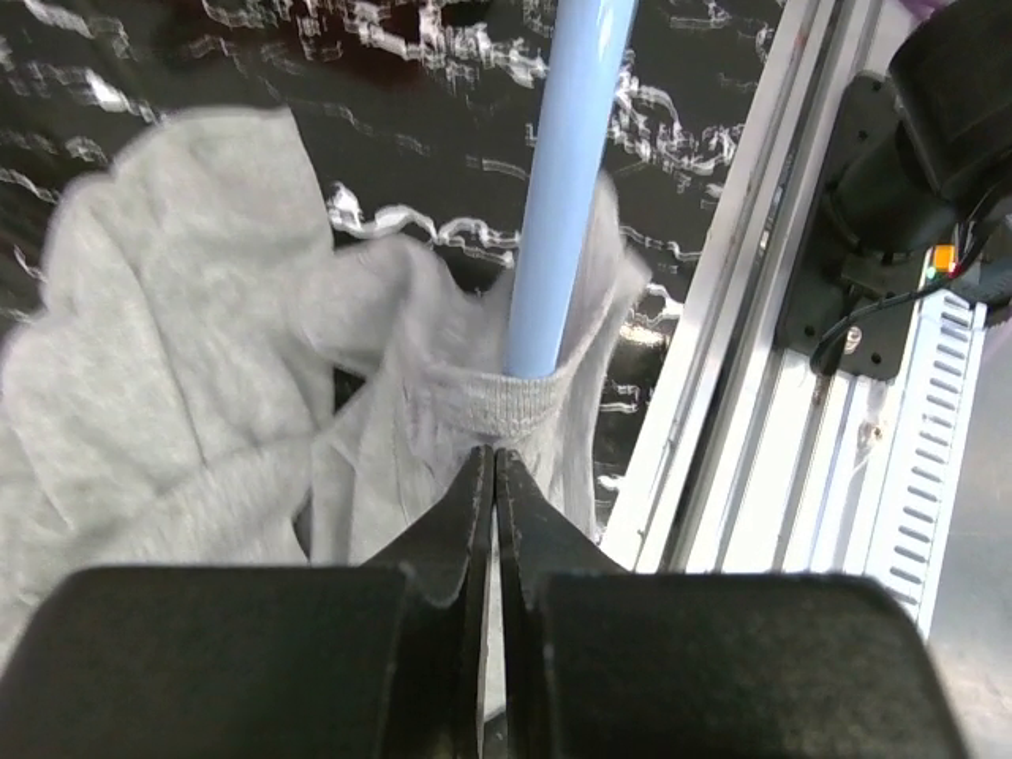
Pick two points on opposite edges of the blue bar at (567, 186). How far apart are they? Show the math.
Actual span ≈ 1.2 cm
Edges: (530, 181), (594, 191)
Span in pixels = sqrt((594 - 530)^2 + (191 - 181)^2) = 65 px
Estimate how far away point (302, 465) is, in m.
0.283
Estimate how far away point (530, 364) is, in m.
0.137
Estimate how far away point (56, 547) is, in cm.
26.4
